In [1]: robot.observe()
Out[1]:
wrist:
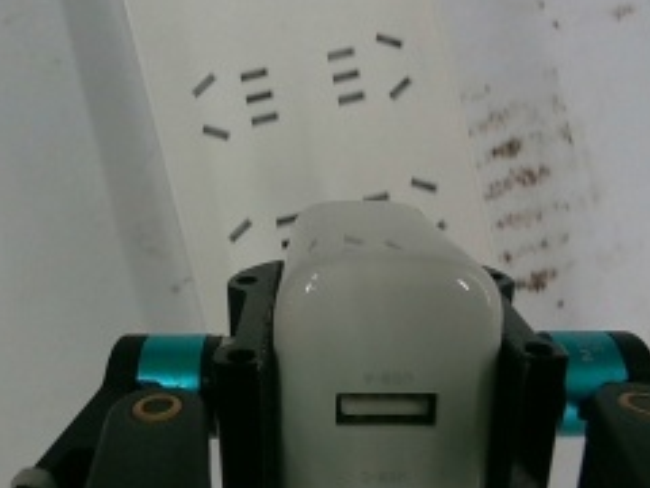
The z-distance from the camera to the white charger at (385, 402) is eight centimetres.
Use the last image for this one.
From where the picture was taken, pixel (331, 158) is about seventeen centimetres away.
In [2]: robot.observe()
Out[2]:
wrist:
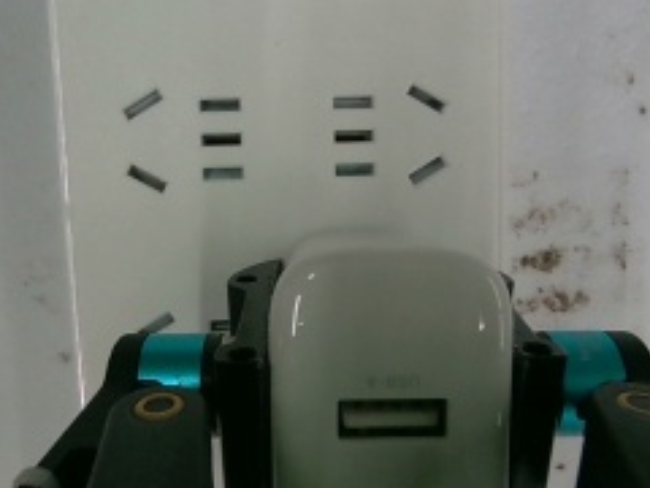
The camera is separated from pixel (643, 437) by seven centimetres.
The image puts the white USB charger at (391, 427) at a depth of eight centimetres.
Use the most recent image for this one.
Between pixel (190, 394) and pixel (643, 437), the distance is five centimetres.
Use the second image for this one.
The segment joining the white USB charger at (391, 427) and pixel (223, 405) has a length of two centimetres.
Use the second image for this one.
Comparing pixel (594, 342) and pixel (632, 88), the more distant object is pixel (632, 88).
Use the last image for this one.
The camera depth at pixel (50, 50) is thirteen centimetres.
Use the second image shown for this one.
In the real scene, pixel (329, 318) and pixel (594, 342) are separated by four centimetres, point to point.
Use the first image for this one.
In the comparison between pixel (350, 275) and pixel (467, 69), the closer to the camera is pixel (350, 275).
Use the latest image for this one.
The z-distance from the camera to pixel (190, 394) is seven centimetres.
